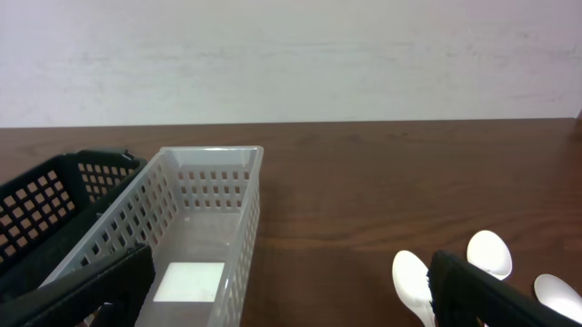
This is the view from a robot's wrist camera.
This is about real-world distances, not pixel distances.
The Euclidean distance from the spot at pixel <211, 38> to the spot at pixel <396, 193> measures 42.0 cm.
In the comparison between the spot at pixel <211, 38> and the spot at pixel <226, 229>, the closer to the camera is the spot at pixel <226, 229>.
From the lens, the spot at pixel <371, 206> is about 37.5 cm away.
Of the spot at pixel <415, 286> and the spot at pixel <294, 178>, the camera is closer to the spot at pixel <415, 286>.
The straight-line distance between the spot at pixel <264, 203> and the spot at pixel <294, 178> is 6.9 cm.
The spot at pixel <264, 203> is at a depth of 39.1 cm.
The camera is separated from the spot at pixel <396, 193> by 39.8 cm.
